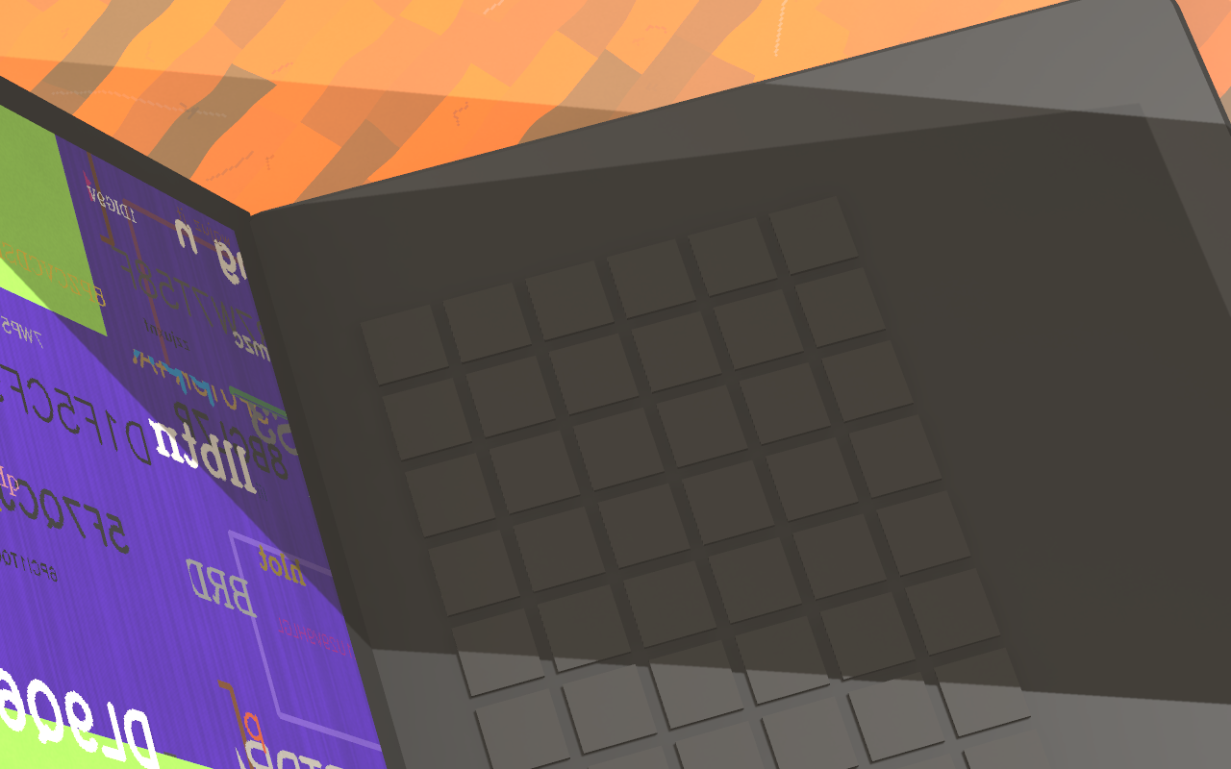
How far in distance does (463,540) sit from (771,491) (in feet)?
0.222

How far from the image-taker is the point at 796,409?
0.740 meters

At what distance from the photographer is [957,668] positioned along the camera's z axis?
2.339ft

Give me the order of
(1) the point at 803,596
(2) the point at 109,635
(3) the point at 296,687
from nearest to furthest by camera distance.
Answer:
(2) the point at 109,635
(3) the point at 296,687
(1) the point at 803,596

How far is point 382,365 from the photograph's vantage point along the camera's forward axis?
74.5 centimetres

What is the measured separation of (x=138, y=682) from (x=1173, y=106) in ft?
0.947

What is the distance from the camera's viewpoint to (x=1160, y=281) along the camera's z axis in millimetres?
754

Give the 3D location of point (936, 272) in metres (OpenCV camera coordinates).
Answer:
(0.072, -0.025, 0.755)

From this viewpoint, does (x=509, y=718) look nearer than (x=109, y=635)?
No

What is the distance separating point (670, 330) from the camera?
0.748 meters

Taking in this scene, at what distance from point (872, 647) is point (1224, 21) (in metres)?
0.186

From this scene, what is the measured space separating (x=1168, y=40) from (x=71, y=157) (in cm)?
25.6

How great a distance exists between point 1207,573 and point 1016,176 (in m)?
0.104

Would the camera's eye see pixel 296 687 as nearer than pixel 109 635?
No

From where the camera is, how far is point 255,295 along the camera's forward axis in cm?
74.7

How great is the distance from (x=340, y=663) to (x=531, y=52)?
0.170 m

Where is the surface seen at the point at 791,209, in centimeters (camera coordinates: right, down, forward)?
(4.0, -4.0, 76.2)

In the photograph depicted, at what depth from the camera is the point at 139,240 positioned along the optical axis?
2.321 feet

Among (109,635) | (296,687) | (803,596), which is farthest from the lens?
(803,596)

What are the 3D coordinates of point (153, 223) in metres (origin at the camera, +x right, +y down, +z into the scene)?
(-0.098, -0.034, 0.717)

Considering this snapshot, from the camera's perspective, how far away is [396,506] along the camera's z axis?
2.399 feet

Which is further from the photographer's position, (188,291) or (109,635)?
(188,291)

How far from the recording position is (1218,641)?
716mm
